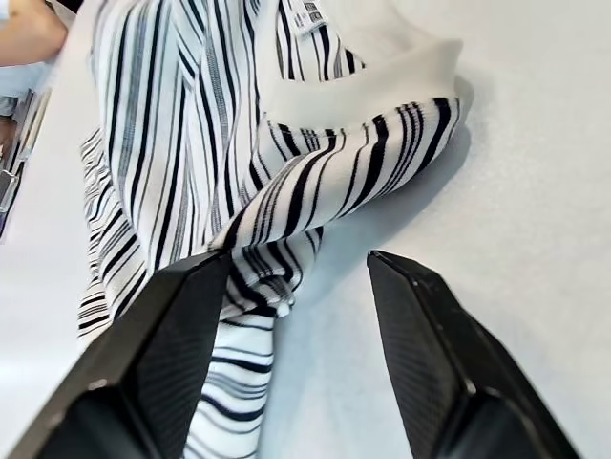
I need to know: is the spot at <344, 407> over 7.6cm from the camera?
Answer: Yes.
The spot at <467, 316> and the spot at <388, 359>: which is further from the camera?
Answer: The spot at <388, 359> is further.
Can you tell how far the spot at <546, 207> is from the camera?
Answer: 9.3cm.
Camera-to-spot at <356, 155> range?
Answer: Close to 9.9cm.
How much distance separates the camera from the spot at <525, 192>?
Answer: It's 9.7cm away.
